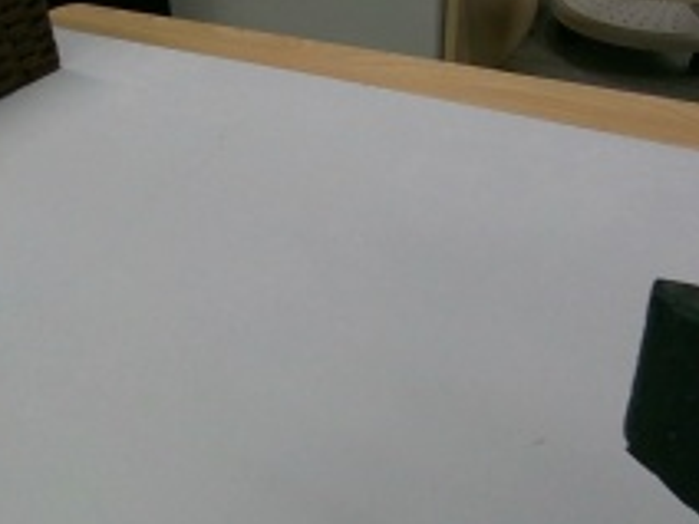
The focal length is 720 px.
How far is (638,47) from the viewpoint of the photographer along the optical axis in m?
1.796

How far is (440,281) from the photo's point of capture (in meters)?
0.324

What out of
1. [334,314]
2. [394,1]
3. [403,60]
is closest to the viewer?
[334,314]

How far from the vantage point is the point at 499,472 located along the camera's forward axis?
9.73 inches

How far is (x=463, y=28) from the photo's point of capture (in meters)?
1.585

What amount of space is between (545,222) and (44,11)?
15.05 inches

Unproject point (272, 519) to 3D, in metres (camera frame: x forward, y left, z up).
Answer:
(0.232, 0.026, -0.084)

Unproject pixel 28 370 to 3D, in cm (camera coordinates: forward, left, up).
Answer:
(28.2, 13.4, -4.6)

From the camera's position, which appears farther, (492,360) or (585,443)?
(492,360)

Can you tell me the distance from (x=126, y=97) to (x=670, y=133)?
1.130ft

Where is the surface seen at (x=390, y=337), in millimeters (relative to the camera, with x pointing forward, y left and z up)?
(298, -15, -31)

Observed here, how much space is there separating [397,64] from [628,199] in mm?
236

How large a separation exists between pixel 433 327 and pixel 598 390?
0.212 ft

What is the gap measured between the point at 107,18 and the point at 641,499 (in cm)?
59.8

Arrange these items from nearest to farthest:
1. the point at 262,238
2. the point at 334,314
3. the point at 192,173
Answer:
the point at 334,314 → the point at 262,238 → the point at 192,173

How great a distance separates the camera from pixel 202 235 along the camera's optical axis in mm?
354

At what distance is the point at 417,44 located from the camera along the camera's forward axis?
1.595 m

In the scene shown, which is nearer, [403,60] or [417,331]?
[417,331]

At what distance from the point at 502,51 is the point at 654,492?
1776 mm

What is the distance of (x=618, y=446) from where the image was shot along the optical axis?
256 mm

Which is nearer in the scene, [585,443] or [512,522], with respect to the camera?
[512,522]

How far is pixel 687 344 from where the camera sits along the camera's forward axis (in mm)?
88

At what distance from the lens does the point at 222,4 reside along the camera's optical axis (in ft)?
5.701
